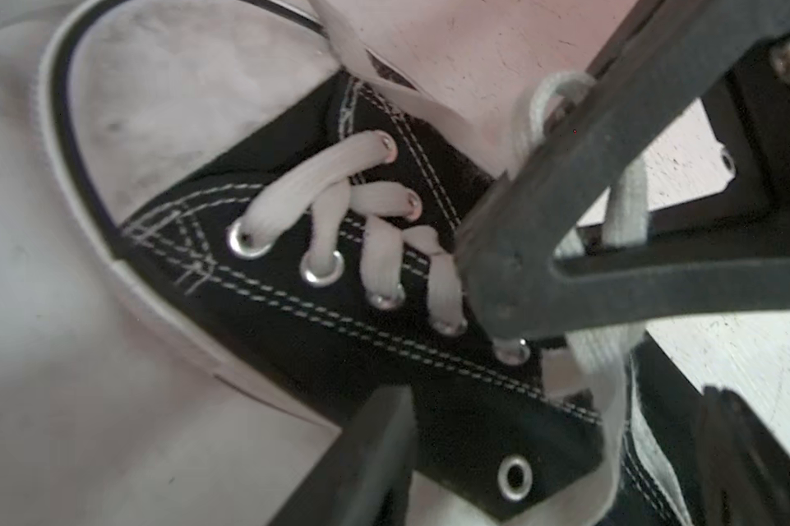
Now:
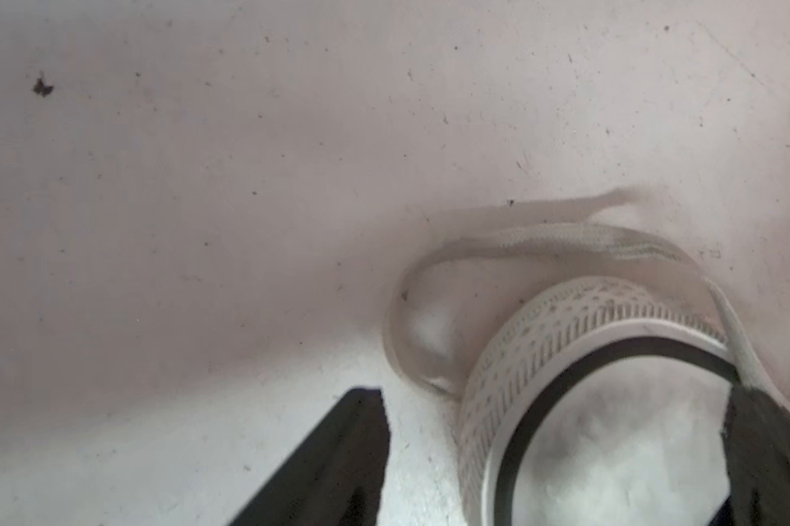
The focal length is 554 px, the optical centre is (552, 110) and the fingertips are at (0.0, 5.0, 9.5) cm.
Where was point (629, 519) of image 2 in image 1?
[198, 89]
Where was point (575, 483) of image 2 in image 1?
[133, 60]
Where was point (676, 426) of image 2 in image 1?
[250, 36]
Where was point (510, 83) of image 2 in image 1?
out of view
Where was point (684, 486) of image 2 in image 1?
[262, 75]
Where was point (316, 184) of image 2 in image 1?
out of view
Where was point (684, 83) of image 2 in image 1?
out of view
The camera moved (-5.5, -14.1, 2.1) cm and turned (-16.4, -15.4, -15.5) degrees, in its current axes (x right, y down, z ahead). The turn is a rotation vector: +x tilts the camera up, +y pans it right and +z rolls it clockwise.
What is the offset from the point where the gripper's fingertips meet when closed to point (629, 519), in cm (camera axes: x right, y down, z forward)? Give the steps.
In image 1: (198, 89)
Lens distortion: small
Corrected for the turn = (198, 89) rotated by (16.4, 15.4, 15.5) degrees = (400, -135)
Disparity in y = -135 - 519 = -654 px
Pixels from centre = -135 - 110 = -245 px
Depth = (focal length * move down - pixels from centre * move ahead) / disparity = (554 * (-14.1) - (-245) * 2.1) / (-654) = (-7811.4 - (-514.5)) / (-654) = -7296.9 / (-654) = 11.2 cm
Right of the camera ≈ 1.5 cm
Down from the camera ≈ 7.8 cm
Offset = (right, down, depth) - fingertips = (1.5, 7.8, 11.2) - (0.0, 5.0, 9.5) = (1.5, 2.8, 1.7) cm
Between the fingers? no
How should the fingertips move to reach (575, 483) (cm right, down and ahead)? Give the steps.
In image 1: (133, 60)
Lens distortion: small
Corrected for the turn = (133, 60) rotated by (16.4, 15.4, 15.5) degrees = (351, -176)
Disparity in y = -176 - 483 = -659 px
Pixels from centre = -176 - 110 = -286 px
Depth = (focal length * move down - pixels from centre * move ahead) / disparity = (554 * (-14.1) - (-286) * 2.1) / (-659) = (-7811.4 - (-600.6)) / (-659) = -7210.8 / (-659) = 10.9 cm
Right of the camera ≈ 0.5 cm
Down from the camera ≈ 6.9 cm
Offset = (right, down, depth) - fingertips = (0.5, 6.9, 10.9) - (0.0, 5.0, 9.5) = (0.5, 1.9, 1.4) cm
Between the fingers? no
